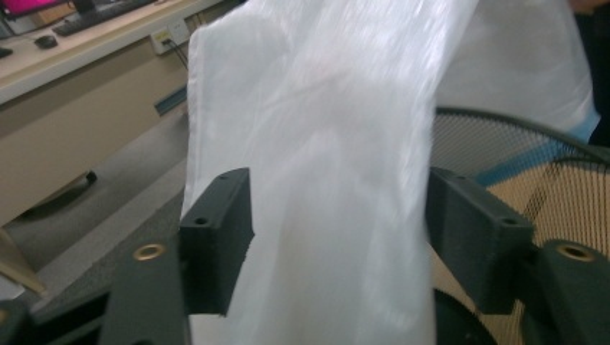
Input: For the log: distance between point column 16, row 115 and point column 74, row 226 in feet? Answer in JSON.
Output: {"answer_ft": 2}
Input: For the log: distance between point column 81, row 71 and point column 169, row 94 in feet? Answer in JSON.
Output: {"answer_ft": 1}
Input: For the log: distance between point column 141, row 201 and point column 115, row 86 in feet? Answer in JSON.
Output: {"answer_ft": 2}
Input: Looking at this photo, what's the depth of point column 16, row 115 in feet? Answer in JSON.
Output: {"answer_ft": 3}
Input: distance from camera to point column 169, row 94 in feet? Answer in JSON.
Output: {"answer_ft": 5}
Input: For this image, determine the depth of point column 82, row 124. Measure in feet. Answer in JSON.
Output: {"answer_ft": 4}
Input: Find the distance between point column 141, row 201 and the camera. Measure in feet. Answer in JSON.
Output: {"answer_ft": 5}
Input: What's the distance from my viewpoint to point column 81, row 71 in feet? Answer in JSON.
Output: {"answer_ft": 4}
